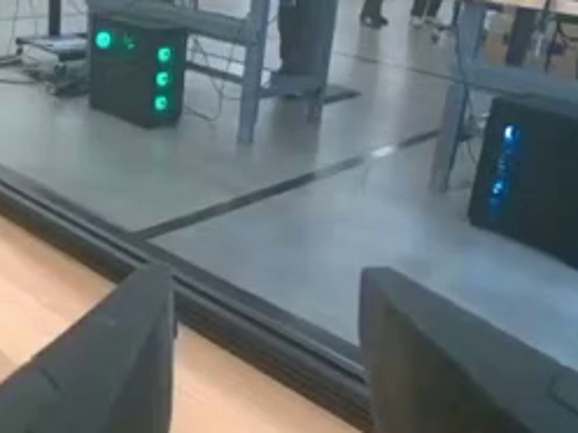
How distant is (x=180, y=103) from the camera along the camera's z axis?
3557mm

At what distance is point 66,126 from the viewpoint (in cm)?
326.3

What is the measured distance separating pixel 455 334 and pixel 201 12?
3404 millimetres

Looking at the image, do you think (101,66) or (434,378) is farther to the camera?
(101,66)

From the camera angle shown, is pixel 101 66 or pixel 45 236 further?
pixel 101 66

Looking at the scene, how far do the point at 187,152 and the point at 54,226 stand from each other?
2629mm

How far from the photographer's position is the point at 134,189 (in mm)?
2683

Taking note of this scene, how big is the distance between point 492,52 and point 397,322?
3.13 meters

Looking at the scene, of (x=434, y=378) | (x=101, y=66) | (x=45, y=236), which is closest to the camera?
(x=434, y=378)

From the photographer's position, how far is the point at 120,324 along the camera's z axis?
8.2 centimetres

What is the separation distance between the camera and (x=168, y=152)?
311.7cm

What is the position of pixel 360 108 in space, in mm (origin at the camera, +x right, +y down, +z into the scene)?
(352, -567, 3987)

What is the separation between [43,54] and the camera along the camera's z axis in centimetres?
401.7

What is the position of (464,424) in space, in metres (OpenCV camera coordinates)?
(0.017, 0.020, 0.077)

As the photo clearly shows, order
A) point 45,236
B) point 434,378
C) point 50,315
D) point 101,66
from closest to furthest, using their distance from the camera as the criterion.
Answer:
1. point 434,378
2. point 50,315
3. point 45,236
4. point 101,66

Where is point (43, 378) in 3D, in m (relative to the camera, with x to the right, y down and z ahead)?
(-0.023, 0.015, 0.068)

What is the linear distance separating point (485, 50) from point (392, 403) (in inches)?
122.67

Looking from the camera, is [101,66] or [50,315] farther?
[101,66]

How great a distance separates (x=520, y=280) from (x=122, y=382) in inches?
101.36

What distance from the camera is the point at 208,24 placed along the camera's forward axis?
330.7cm

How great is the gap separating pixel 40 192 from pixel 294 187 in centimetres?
239.9

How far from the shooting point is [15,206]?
57.4cm

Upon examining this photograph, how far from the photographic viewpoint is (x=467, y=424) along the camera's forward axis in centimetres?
7.7
